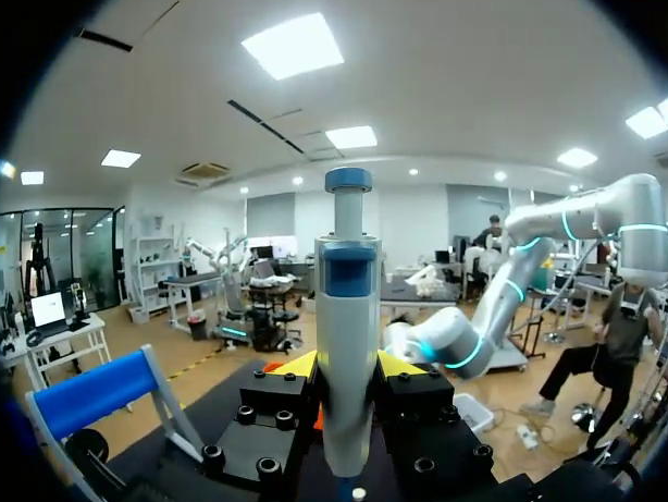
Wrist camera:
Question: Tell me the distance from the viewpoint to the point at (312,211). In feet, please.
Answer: I'd estimate 18.5 ft.

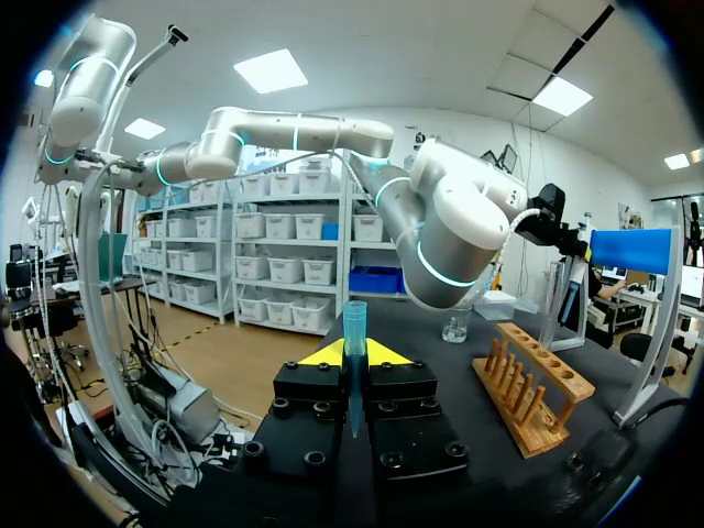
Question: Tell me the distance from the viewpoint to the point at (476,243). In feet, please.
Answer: I'd estimate 0.8 ft.

